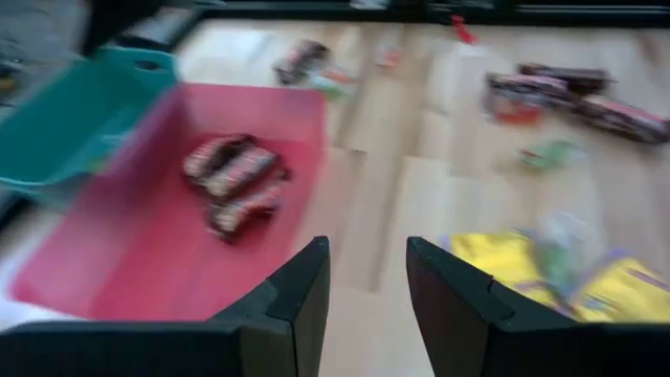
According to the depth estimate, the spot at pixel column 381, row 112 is 16.2 in from the camera.
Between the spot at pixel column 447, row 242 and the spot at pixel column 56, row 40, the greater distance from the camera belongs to the spot at pixel column 56, row 40.
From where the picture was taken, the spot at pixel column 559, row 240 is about 10.9 in away.
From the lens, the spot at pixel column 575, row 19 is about 18.5 in away.
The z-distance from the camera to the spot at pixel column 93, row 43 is 11.7 in.
